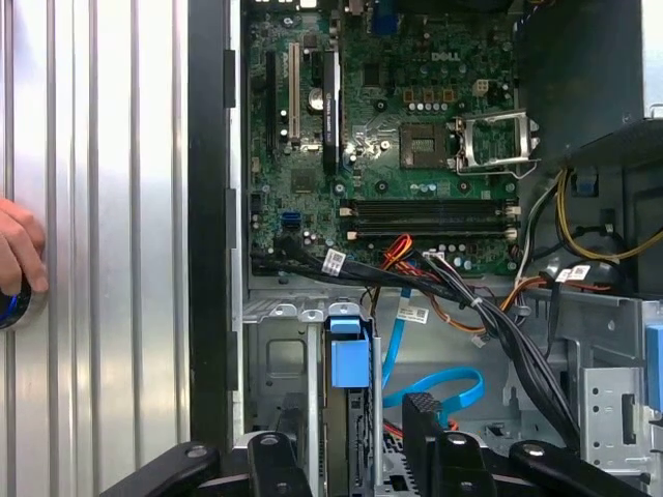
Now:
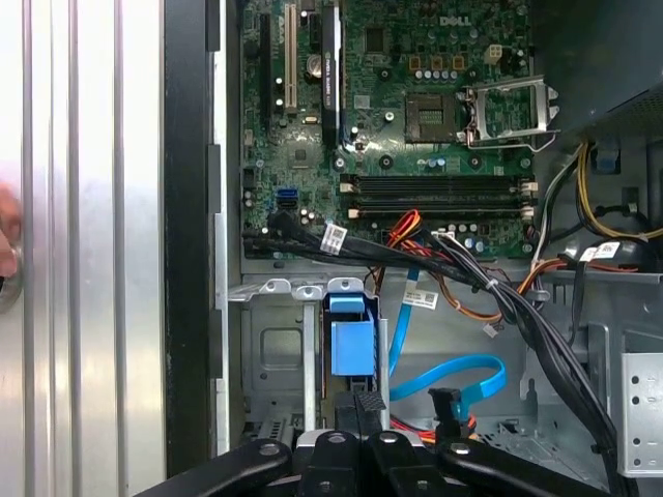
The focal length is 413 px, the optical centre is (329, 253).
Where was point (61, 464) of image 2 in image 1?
[83, 464]
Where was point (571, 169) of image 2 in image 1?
[552, 193]
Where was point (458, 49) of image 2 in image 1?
[448, 82]
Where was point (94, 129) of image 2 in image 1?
[113, 156]
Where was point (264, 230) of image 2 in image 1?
[270, 250]
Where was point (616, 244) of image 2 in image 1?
[587, 267]
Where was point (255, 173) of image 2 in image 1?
[261, 197]
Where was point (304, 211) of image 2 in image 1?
[306, 233]
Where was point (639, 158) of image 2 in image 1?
[615, 182]
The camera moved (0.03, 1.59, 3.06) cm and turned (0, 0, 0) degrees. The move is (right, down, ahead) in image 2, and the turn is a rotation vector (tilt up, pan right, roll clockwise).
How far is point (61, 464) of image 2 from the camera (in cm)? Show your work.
Same point in image 1: (83, 464)
Lens distortion: small
With the camera's turn undone = (83, 464) rotated by (0, 0, 0) degrees = (83, 464)
Disparity in x = 83 - 61 = 22 px
Pixels from centre = 83 - 329 = -246 px
Depth = (focal length * move right - pixels from centre * move ahead) / disparity = (413 * 0.03 - (-246) * 3.06) / 22 = (12.39 - (-752.76)) / 22 = 765.15 / 22 = 34.8 cm
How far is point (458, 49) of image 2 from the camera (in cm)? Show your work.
Same point in image 1: (448, 82)
Lens distortion: small
With the camera's turn undone = (448, 82) rotated by (0, 0, 0) degrees = (448, 82)
Disparity in y = 82 - 49 = 33 px
Pixels from centre = 82 - 253 = -171 px
Depth = (focal length * move down - pixels from centre * move ahead) / disparity = (413 * 1.59 - (-171) * 3.06) / 33 = (656.67 - (-523.26)) / 33 = 1179.93 / 33 = 35.8 cm
